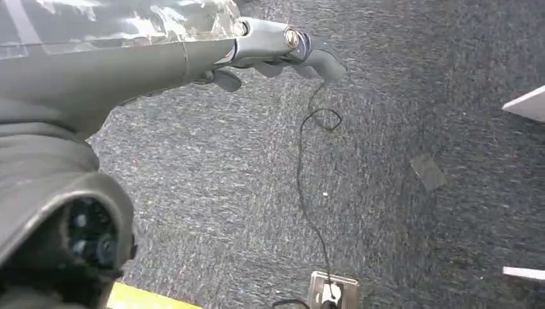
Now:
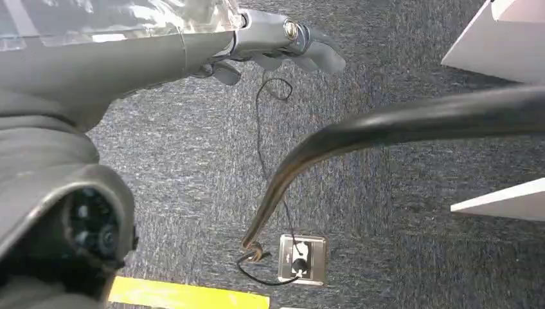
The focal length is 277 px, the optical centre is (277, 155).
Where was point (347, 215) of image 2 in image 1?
[385, 261]
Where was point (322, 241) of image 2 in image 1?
[356, 285]
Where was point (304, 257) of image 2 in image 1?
[335, 300]
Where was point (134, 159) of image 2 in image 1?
[172, 171]
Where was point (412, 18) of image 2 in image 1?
[473, 57]
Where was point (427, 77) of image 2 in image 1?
[484, 122]
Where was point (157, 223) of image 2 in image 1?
[186, 240]
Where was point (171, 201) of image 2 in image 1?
[203, 219]
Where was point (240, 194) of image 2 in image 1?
[274, 222]
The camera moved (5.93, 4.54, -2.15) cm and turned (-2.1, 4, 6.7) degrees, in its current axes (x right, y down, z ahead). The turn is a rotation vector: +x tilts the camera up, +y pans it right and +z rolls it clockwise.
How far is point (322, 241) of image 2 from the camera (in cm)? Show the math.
Same point in image 1: (356, 285)
Lens distortion: small
Corrected for the turn = (356, 285) rotated by (2.1, -4, -6.7) degrees = (348, 262)
Disparity in x = 348 - 322 = 26 px
Pixels from centre = 348 - 277 = 71 px
Depth = (focal length · move right - pixels from centre · move ahead) / disparity = (277 · 5.93 - 71 · (-2.15)) / 26 = (1642.61 - (-152.65)) / 26 = 1795.26 / 26 = 69.0 cm
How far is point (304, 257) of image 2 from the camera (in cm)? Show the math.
Same point in image 1: (335, 300)
Lens distortion: small
Corrected for the turn = (335, 300) rotated by (2.1, -4, -6.7) degrees = (330, 279)
Disparity in x = 330 - 304 = 26 px
Pixels from centre = 330 - 277 = 53 px
Depth = (focal length · move right - pixels from centre · move ahead) / disparity = (277 · 5.93 - 53 · (-2.15)) / 26 = (1642.61 - (-113.95)) / 26 = 1756.56 / 26 = 67.6 cm
